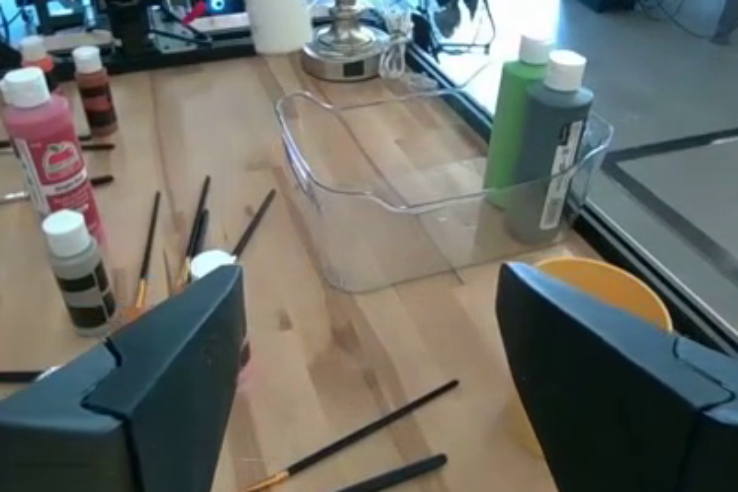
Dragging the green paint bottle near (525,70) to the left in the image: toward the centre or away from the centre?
Toward the centre.
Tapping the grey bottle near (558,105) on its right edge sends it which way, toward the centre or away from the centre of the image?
Toward the centre.
